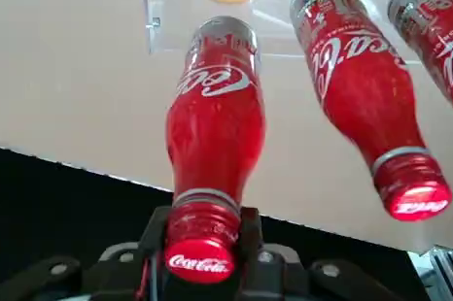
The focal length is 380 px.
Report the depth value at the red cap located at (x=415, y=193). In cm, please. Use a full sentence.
Relative to the camera, the red cap located at (x=415, y=193) sits at a depth of 15.3 centimeters.
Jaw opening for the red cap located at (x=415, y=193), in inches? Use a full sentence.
The real-world width of the red cap located at (x=415, y=193) is close to 1.0 inches.
